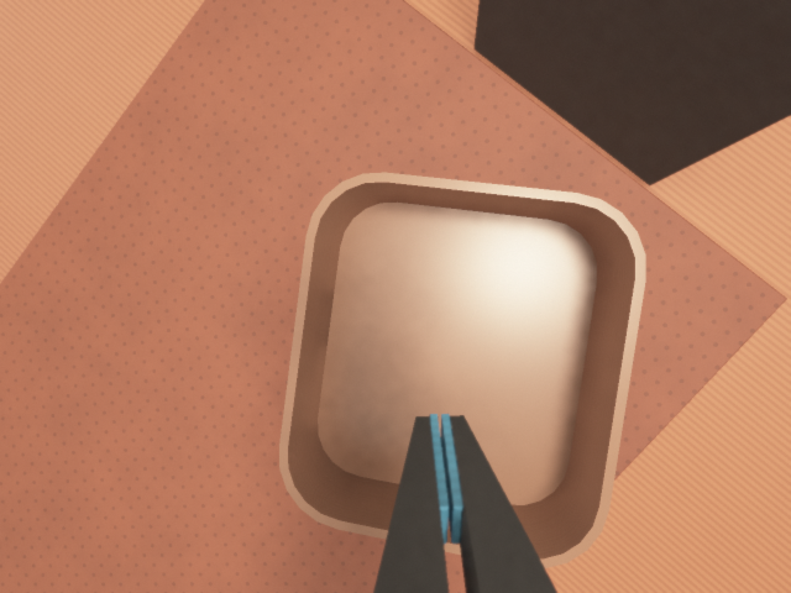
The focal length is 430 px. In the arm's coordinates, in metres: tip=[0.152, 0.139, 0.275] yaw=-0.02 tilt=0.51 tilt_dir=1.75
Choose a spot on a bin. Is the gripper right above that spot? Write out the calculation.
Bin: pixel (466, 340)
Going straight down, the gripper lands at: (444, 339)
Error right in the image ≈ 0.017 m
Error up in the image ≈ -0.001 m
Image right, in the arm's axes = (cos(yaw), sin(yaw)) = (cos(-0.02), sin(-0.02)) = (1.000, -0.020)
Image up, in the arm's axes = (-sin(yaw), cos(yaw)) = (0.020, 1.000)
Move = error right * image right + error up * image up = 0.017 * (1.000, -0.020) + (-0.001) * (0.020, 1.000) = (0.017, -0.001) m
New position = tip + move = (0.152, 0.139) + (0.017, -0.001) = (0.169, 0.138) m
Length of the move = sqrt(0.017^2 + (-0.001)^2) = 0.017 m
Lined up (within 0.02 m)? 0.017 < 0.02, so yes
